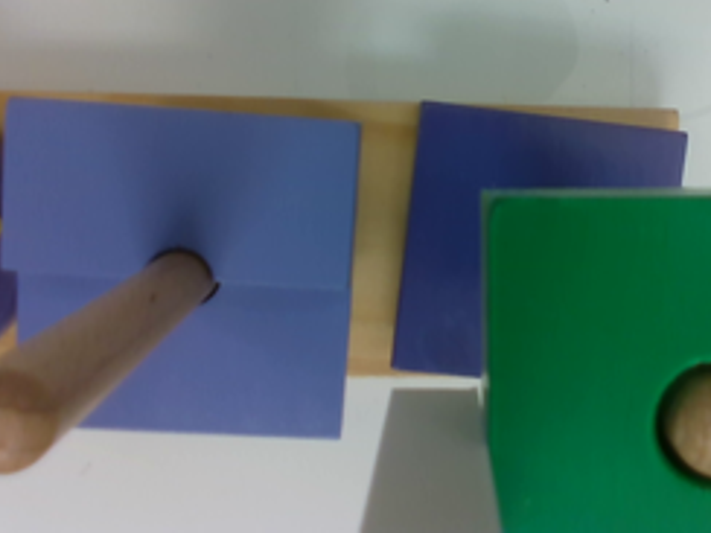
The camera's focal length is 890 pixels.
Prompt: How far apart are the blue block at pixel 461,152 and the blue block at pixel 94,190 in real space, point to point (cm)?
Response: 10.4 cm

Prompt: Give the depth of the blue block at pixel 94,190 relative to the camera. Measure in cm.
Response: 20.1 cm

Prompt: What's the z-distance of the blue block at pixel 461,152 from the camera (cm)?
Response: 26.4 cm

